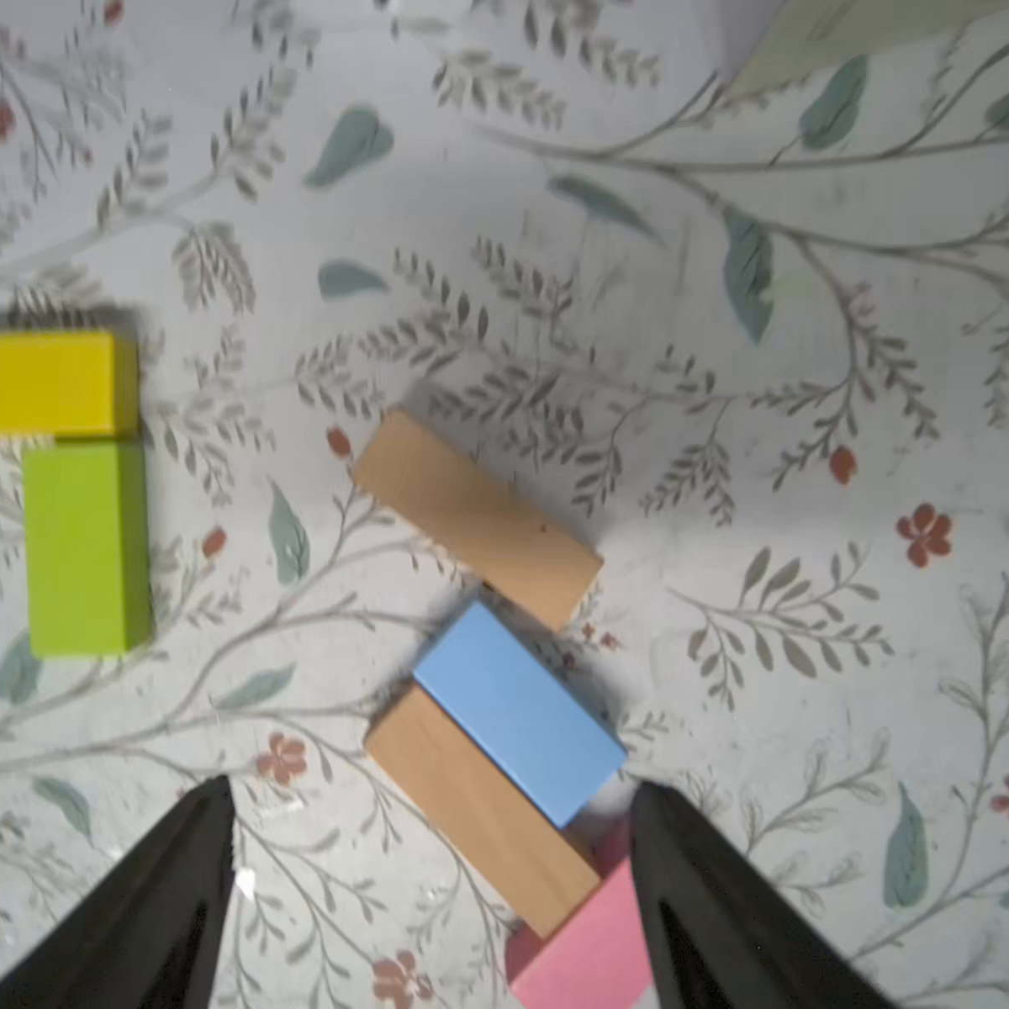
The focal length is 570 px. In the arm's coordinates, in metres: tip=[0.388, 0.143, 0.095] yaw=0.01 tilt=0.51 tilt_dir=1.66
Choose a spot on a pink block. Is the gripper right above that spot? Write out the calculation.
Pink block: at (589, 969)
Spot straight below the gripper: (452, 690)
Offset right in the picture ≈ 0.040 m
Offset up in the picture ≈ -0.076 m
Picture right, in the arm's axes = (cos(yaw), sin(yaw)) = (cos(0.01), sin(0.01)) = (1.000, 0.010)
Picture up, in the arm's axes = (-sin(yaw), cos(yaw)) = (-0.010, 1.000)
Move = offset right × picture right + offset up × picture up = 0.040 × (1.000, 0.010) + (-0.076) × (-0.010, 1.000) = (0.041, -0.076) m
New position = tip + move = (0.388, 0.143) + (0.041, -0.076) = (0.429, 0.067) m
Distance to move = √(0.041² + (-0.076)²) = 0.086 m
Lined up (within 0.02 m)? 0.086 ≥ 0.02, so no
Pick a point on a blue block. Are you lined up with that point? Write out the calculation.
Blue block: at (488, 681)
Spot straight below the gripper: (452, 690)
Offset right in the picture ≈ 0.010 m
Offset up in the picture ≈ 0.003 m
Picture right, in the arm's axes = (cos(yaw), sin(yaw)) = (cos(0.01), sin(0.01)) = (1.000, 0.010)
Picture up, in the arm's axes = (-sin(yaw), cos(yaw)) = (-0.010, 1.000)
Move = offset right × picture right + offset up × picture up = 0.010 × (1.000, 0.010) + 0.003 × (-0.010, 1.000) = (0.010, 0.003) m
New position = tip + move = (0.388, 0.143) + (0.010, 0.003) = (0.398, 0.146) m
Distance to move = √(0.010² + 0.003²) = 0.010 m
Lined up (within 0.02 m)? 0.010 < 0.02, so yes
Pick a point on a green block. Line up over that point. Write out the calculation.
Green block: at (84, 478)
Spot straight below the gripper: (452, 690)
Offset right in the picture ≈ -0.110 m
Offset up in the picture ≈ 0.058 m
Picture right, in the arm's axes = (cos(yaw), sin(yaw)) = (cos(0.01), sin(0.01)) = (1.000, 0.010)
Picture up, in the arm's axes = (-sin(yaw), cos(yaw)) = (-0.010, 1.000)
Move = offset right × picture right + offset up × picture up = -0.110 × (1.000, 0.010) + 0.058 × (-0.010, 1.000) = (-0.111, 0.057) m
New position = tip + move = (0.388, 0.143) + (-0.111, 0.057) = (0.277, 0.200) m
Distance to move = √((-0.111)² + 0.057²) = 0.125 m
Already lined up (within 0.02 m)? 0.125 ≥ 0.02, so no
